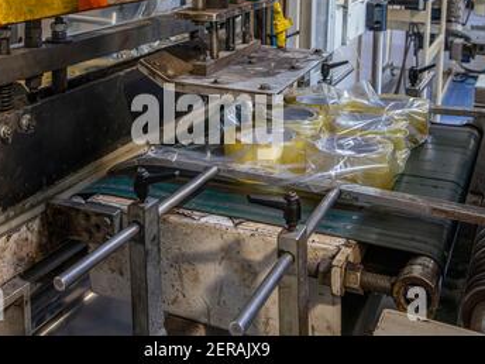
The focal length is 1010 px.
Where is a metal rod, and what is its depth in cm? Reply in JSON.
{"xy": [95, 258], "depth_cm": 100.2}
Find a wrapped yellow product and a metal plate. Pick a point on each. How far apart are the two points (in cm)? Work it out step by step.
Wrapped yellow product: pixel (354, 161), depth ≈ 130.9 cm
Metal plate: pixel (241, 72), depth ≈ 130.3 cm
Gap in the image plane ≈ 18.6 cm
Depth gap = 130.9 - 130.3 = 0.6 cm
Total distance = sqrt(gap in the image plane^2 + depth gap^2) = sqrt(18.6^2 + 0.6^2) = 18.6 cm
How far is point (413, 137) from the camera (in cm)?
145.6
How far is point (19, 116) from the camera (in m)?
1.17
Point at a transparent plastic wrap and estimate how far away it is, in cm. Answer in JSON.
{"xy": [316, 137], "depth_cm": 138.2}
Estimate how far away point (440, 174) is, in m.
1.35
